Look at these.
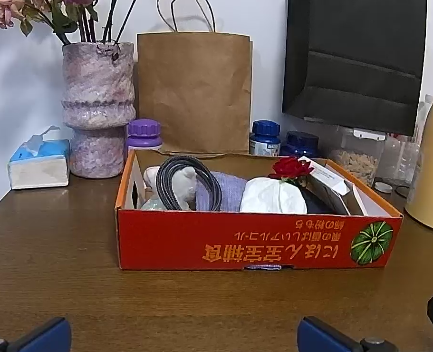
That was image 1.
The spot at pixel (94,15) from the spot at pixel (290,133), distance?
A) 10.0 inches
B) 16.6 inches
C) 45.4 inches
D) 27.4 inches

B) 16.6 inches

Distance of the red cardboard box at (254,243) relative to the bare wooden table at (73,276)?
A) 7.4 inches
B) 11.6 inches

A) 7.4 inches

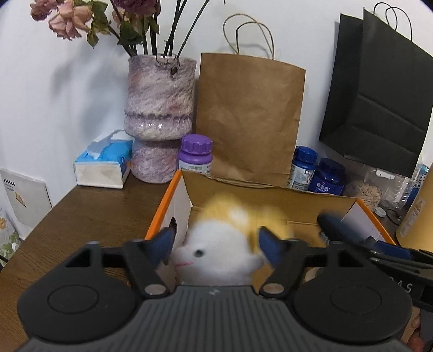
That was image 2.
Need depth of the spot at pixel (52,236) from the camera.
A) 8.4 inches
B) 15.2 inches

A) 8.4 inches

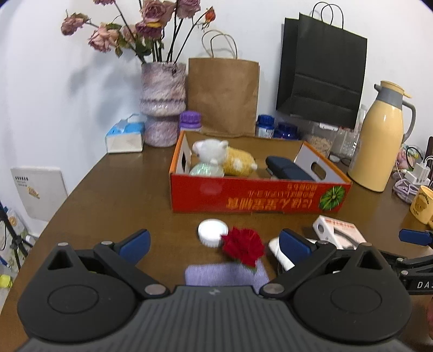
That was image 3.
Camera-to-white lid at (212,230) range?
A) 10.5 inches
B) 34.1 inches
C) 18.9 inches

A) 10.5 inches

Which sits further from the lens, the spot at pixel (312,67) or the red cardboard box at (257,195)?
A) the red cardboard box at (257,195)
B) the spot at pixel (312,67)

B) the spot at pixel (312,67)

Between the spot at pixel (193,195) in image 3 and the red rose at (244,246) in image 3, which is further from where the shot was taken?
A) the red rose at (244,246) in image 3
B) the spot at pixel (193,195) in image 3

B) the spot at pixel (193,195) in image 3

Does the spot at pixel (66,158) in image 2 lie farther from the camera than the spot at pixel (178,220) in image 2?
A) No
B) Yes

B) Yes

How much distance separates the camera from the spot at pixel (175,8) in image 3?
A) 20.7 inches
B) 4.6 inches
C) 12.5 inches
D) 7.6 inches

C) 12.5 inches

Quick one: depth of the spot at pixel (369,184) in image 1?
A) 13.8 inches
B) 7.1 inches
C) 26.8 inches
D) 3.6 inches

C) 26.8 inches

